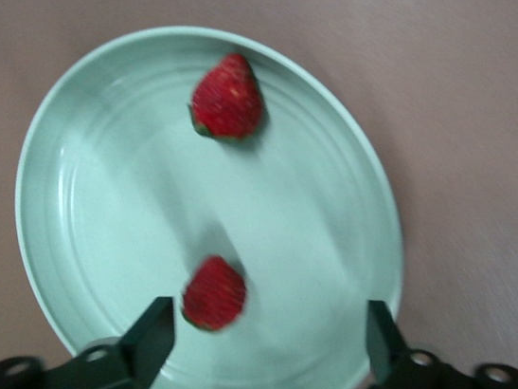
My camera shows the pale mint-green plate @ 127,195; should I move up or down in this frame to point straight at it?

Up

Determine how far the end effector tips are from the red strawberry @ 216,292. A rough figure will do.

Approximately 31 mm

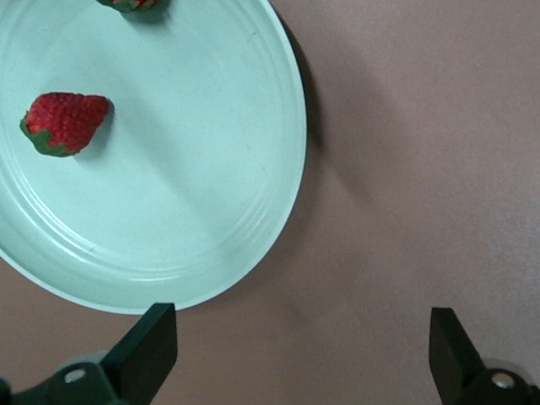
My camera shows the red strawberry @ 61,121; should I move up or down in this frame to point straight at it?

Up

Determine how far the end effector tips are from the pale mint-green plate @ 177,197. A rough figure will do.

Approximately 109 mm

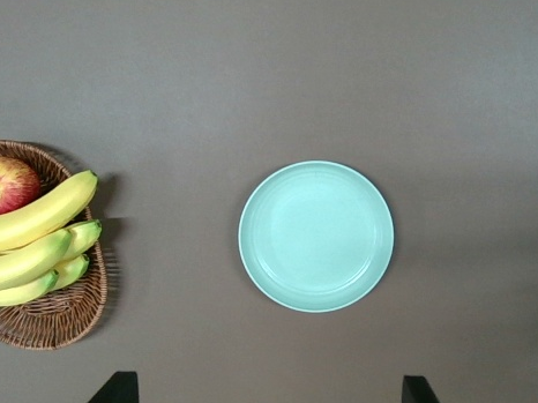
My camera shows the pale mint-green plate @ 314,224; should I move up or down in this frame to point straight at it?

Up

